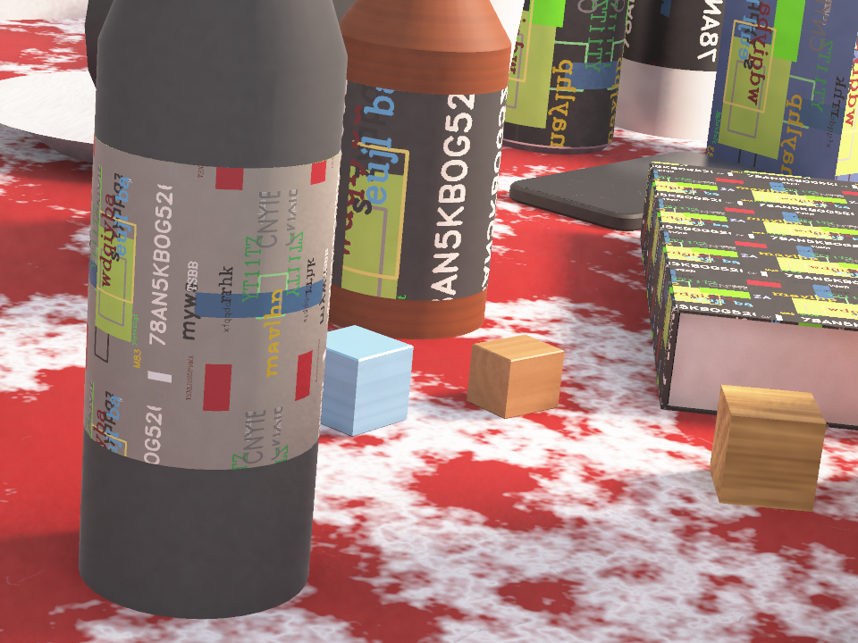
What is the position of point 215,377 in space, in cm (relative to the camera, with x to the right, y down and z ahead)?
(-5.1, 1.3, 46.1)

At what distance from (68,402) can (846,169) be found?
51.3 centimetres

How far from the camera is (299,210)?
45.8 centimetres

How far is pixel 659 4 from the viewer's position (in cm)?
109.4

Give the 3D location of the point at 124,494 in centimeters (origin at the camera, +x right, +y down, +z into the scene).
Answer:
(-7.5, 4.2, 47.4)

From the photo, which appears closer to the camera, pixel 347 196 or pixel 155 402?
pixel 155 402

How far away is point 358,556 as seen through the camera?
0.524 metres

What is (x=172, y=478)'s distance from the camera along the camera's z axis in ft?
1.538

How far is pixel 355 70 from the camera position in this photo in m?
0.690

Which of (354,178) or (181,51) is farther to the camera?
(354,178)

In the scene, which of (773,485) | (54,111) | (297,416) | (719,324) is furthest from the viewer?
(54,111)

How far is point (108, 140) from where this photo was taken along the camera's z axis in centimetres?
45.6

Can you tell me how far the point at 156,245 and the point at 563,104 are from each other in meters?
0.601

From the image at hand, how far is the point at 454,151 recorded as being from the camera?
0.692m

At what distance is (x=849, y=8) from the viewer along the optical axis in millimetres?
971

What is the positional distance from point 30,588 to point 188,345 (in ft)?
0.266

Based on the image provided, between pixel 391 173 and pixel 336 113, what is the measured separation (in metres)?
0.229

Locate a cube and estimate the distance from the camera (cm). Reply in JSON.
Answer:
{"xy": [365, 380], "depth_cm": 60.6}
